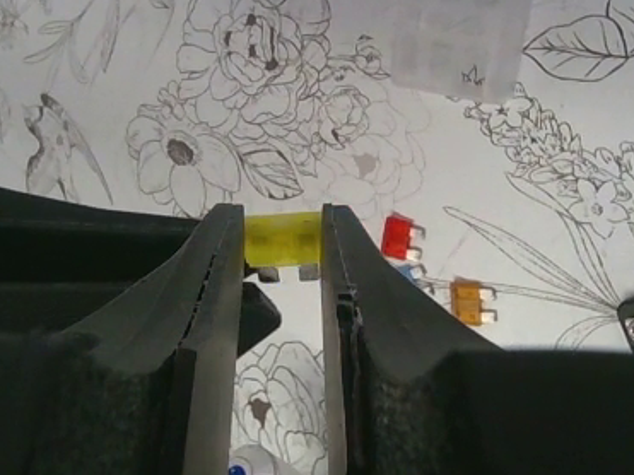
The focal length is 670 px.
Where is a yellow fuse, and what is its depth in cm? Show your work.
Pixel: (284, 234)
Endpoints: (282, 214), (284, 267)
Size in pixels = √((284 − 282)² + (267 − 214)²) = 53 px
Real size ≈ 1.1 cm
Depth = focal length × real size / size in pixels = 670 × 1.1 / 53 = 13.9 cm
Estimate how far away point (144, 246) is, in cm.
17.0
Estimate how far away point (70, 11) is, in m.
0.47
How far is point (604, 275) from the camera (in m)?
0.26
